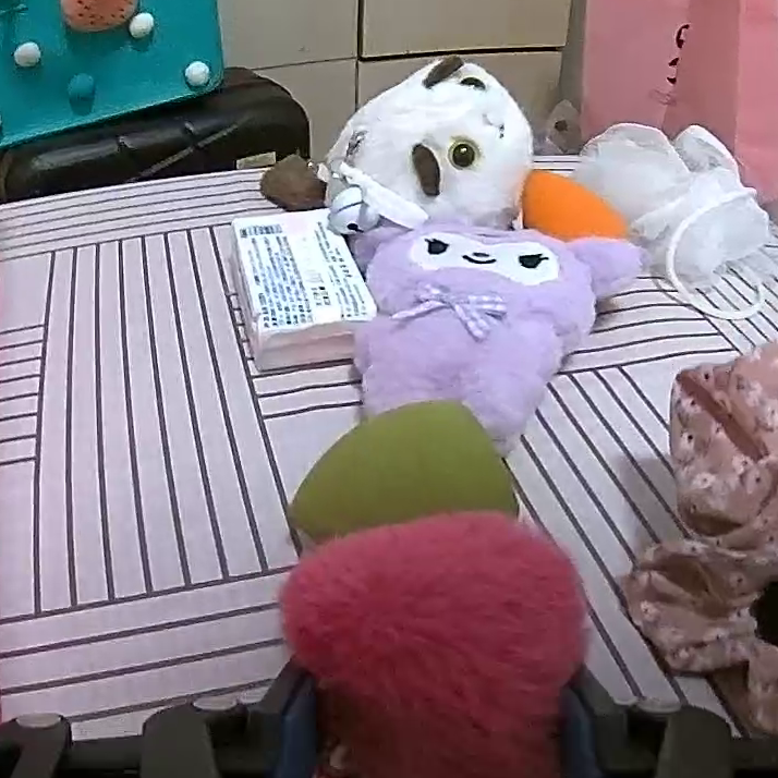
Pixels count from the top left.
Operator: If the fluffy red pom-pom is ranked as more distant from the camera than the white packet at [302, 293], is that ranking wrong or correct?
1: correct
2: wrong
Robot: 2
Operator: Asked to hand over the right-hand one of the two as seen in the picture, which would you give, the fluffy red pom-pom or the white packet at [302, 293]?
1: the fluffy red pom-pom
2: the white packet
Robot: 1
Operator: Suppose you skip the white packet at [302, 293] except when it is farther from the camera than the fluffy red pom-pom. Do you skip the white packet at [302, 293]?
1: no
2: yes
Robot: 1
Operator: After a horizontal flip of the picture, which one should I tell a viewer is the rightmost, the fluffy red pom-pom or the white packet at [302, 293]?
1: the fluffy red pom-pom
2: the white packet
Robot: 2
